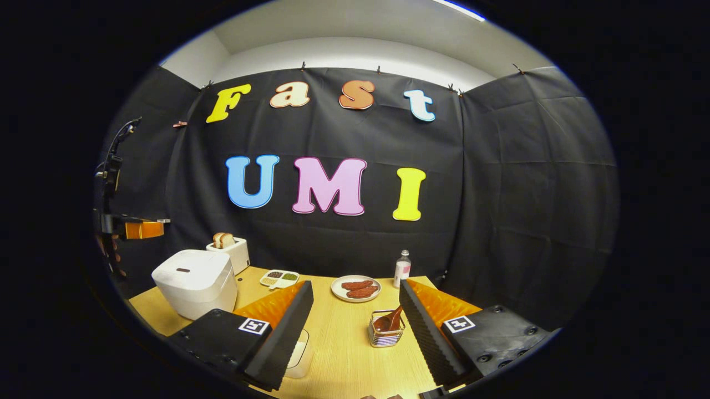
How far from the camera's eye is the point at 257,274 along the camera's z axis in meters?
0.692

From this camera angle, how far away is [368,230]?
0.910 m

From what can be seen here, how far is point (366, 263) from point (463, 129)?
45.89 inches

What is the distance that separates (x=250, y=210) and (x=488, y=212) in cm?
128.8

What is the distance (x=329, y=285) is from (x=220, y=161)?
3.028 ft

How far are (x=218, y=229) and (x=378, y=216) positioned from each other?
906mm

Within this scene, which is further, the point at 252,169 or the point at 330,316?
the point at 252,169

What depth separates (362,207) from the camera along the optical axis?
89.8cm

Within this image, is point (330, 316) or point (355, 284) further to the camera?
point (355, 284)

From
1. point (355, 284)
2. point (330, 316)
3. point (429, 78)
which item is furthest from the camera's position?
point (429, 78)

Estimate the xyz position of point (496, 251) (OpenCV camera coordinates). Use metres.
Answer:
(0.734, 0.281, 0.690)

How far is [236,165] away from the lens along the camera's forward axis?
0.788 meters

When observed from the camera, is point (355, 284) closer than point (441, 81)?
Yes

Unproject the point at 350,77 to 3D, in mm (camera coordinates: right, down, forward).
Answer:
(-32, -881, 835)

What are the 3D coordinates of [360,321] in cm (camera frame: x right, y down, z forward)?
(1.5, 42.5, 45.6)

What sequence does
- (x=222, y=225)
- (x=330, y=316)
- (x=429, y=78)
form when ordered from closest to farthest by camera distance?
(x=330, y=316)
(x=222, y=225)
(x=429, y=78)

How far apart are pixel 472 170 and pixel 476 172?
0.114 feet

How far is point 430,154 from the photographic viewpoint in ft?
3.070

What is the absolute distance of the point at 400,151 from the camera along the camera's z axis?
35.78 inches

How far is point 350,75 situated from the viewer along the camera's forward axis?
83.3 cm

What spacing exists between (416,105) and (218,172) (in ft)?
4.098

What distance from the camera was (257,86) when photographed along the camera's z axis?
735 mm

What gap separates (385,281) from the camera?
0.749 meters
